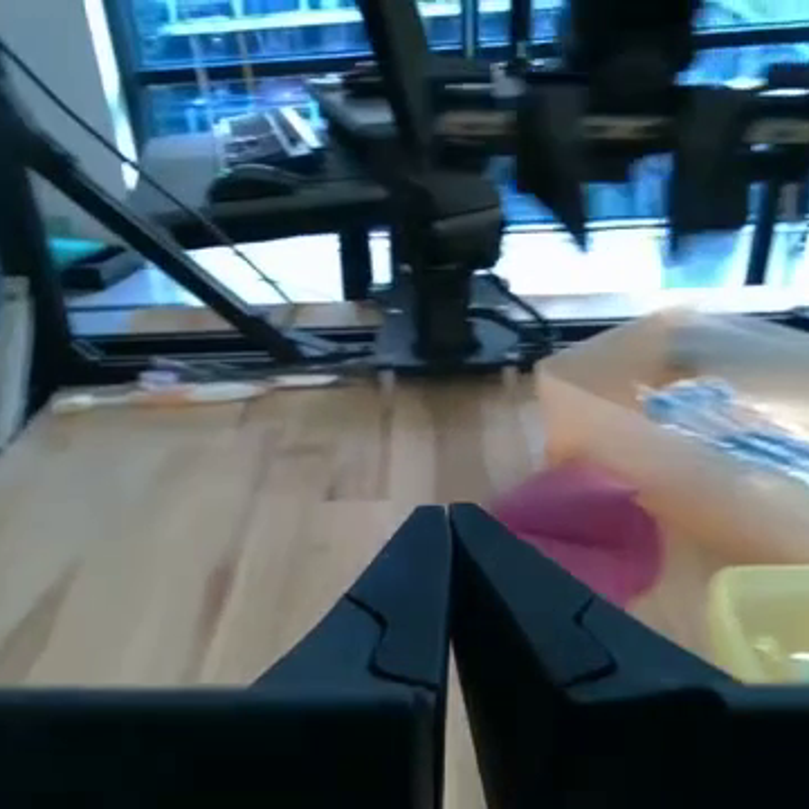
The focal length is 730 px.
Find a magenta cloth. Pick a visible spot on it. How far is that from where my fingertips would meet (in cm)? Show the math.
Where the fingertips would meet: pixel (457, 527), depth ≈ 10.9 cm
Magenta cloth: pixel (569, 513), depth ≈ 43.8 cm
Ahead = object depth − fingertip depth = 43.8 − 10.9 = 32.9 cm
Right of the fingertips ≈ 10.0 cm
Down from the fingertips ≈ 4.8 cm
Total distance = √(ahead² + right² + down²) = √(32.9² + 10.0² + 4.8²) = 34.7 cm
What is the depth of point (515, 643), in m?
0.068
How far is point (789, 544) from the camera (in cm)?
39.9
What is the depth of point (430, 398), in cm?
61.7
